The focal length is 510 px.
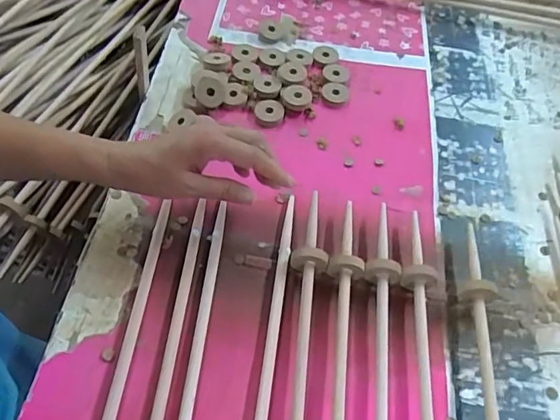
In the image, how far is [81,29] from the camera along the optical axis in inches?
32.85

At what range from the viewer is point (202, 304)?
0.47m

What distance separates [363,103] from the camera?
634 mm

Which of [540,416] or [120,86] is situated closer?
[540,416]

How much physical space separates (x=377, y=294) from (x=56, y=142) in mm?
320

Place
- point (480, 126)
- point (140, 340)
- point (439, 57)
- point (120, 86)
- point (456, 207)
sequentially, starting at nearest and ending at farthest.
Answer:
1. point (140, 340)
2. point (456, 207)
3. point (480, 126)
4. point (439, 57)
5. point (120, 86)

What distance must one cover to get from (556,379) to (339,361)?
0.20 meters

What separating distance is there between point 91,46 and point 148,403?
0.62m

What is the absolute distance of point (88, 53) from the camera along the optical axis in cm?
81.5

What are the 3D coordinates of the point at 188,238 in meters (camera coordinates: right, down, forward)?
(-0.090, 0.028, 0.501)

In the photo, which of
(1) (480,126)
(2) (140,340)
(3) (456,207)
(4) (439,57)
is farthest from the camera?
(4) (439,57)

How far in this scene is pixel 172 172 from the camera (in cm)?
44.0

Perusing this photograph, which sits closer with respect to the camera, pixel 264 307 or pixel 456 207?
pixel 264 307

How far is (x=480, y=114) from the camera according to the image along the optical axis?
64.8 cm

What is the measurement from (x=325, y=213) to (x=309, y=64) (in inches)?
8.53

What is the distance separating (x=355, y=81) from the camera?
65.9 cm

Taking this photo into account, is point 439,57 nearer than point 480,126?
No

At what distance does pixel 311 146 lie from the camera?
1.956ft

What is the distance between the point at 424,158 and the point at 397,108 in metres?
0.08

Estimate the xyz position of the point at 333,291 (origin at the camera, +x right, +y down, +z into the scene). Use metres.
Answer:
(0.052, 0.079, 0.493)

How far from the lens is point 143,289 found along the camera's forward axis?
0.47 metres

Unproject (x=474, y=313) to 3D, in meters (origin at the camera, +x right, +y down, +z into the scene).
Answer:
(0.182, 0.097, 0.477)

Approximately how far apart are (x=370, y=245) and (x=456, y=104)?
230mm
